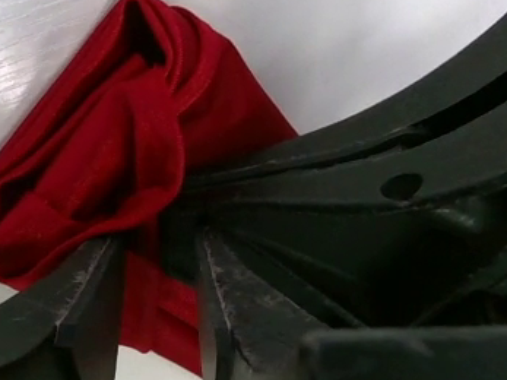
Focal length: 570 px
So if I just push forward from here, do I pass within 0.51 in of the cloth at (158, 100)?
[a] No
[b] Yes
a
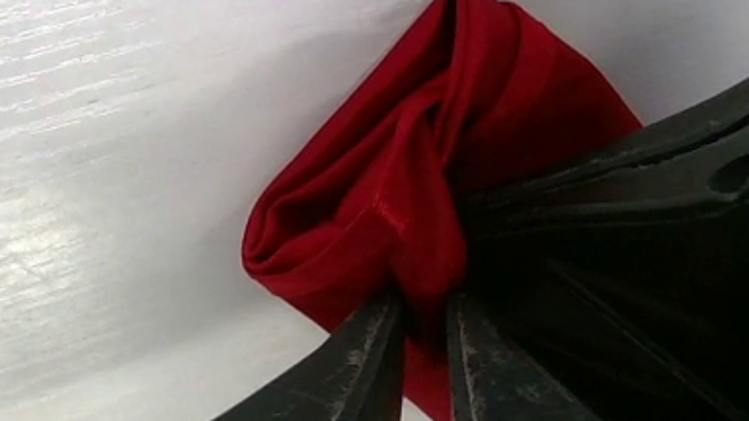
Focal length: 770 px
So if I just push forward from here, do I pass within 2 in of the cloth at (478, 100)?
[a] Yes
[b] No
a
